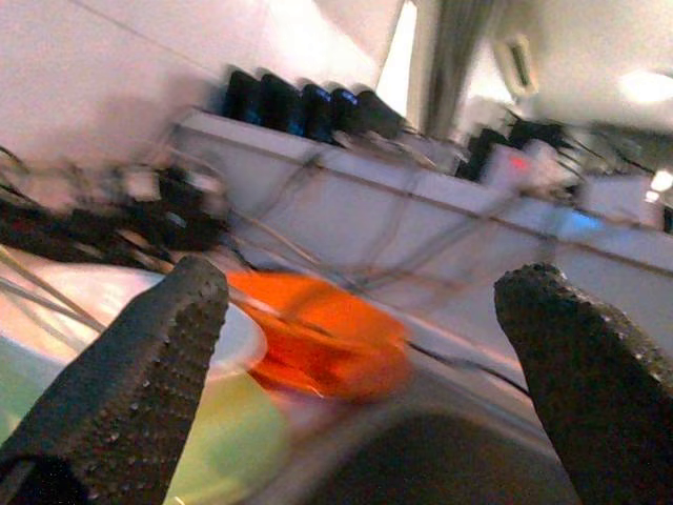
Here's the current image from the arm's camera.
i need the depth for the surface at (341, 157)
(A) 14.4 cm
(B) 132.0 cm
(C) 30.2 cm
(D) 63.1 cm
D
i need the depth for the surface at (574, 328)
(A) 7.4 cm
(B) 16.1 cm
A
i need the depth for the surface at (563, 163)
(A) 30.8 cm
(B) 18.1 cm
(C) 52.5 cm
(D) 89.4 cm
C
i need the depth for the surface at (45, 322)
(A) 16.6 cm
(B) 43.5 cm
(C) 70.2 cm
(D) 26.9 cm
D
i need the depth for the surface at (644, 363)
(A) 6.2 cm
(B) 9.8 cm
A
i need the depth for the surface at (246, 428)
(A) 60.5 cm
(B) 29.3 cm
B
